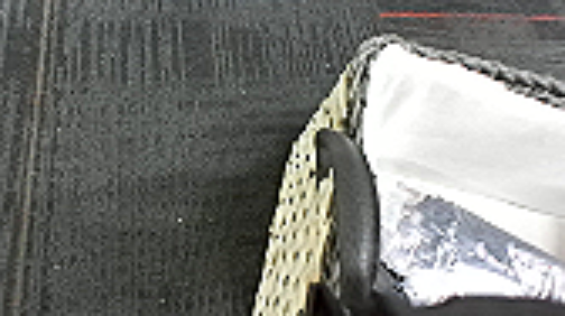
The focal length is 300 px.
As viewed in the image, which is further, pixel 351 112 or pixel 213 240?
pixel 213 240

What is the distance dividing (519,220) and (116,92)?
475 mm

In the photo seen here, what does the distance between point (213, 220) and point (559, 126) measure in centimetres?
28.7

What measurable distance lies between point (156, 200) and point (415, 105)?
24.6 centimetres

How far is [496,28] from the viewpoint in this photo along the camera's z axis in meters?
0.479

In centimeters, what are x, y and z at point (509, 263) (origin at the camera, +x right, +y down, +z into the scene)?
(20.3, 8.6, 26.4)

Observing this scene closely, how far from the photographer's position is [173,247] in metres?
0.287

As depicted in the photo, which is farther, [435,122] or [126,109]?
[126,109]

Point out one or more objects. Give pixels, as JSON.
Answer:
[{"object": "cream woven wall", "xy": [294, 226]}]

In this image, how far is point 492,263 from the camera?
265 mm

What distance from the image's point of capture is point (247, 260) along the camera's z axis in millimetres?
295

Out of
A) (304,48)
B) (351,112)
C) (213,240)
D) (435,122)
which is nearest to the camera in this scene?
(351,112)

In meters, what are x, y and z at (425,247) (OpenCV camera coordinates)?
(0.123, 0.068, 0.252)

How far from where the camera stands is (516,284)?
0.871ft

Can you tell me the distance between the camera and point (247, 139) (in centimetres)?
33.7

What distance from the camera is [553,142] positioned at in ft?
0.727

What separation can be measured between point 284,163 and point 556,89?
0.229 m

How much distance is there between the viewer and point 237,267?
11.50 inches
